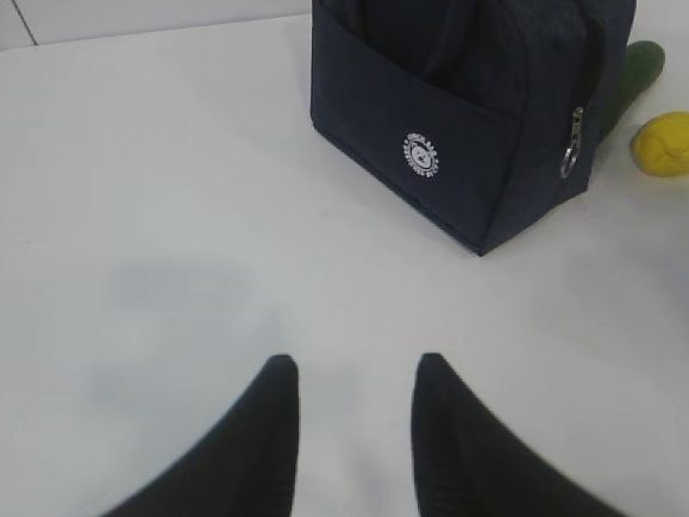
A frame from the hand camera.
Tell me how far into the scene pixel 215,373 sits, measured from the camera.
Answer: 0.394m
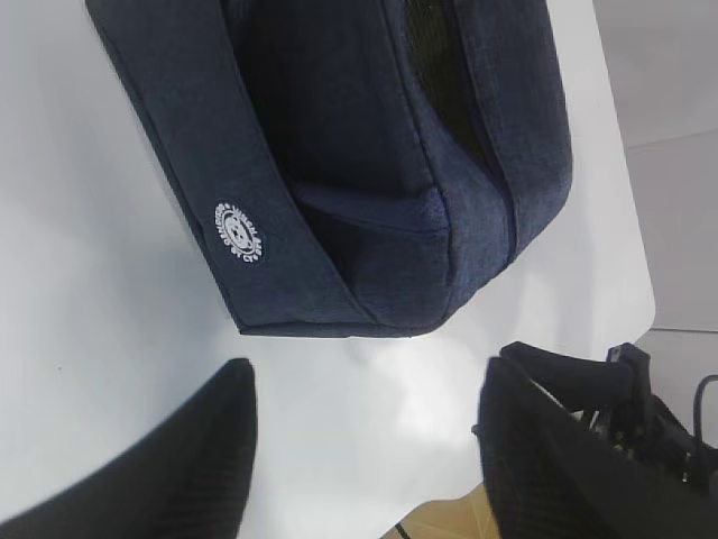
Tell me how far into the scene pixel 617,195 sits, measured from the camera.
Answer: 0.620m
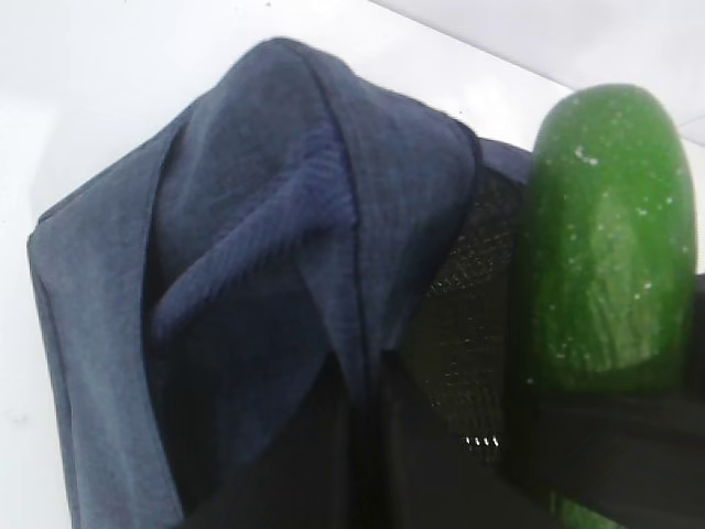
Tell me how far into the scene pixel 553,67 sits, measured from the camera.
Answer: 0.463m
